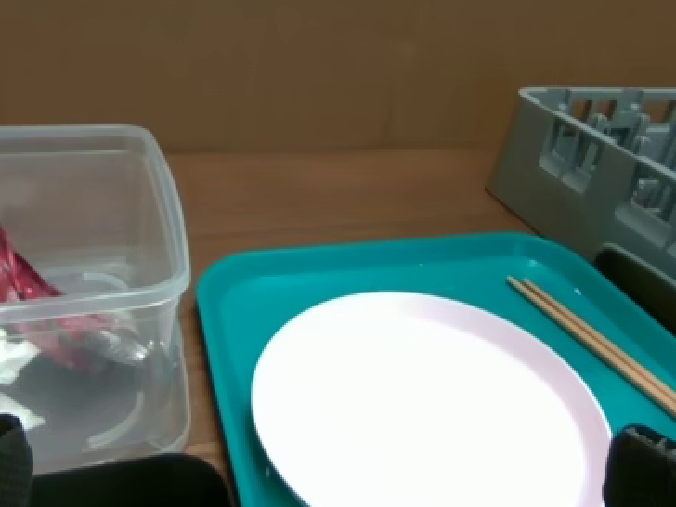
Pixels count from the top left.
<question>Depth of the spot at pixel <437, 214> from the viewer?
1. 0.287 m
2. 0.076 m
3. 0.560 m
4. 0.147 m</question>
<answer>3</answer>
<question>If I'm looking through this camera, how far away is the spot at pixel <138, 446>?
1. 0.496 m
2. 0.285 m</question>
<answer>2</answer>
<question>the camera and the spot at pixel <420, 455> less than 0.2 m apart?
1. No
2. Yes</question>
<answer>1</answer>
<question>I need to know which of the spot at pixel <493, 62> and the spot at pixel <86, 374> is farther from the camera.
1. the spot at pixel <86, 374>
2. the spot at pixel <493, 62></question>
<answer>2</answer>
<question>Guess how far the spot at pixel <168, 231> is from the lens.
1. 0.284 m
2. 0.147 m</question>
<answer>1</answer>
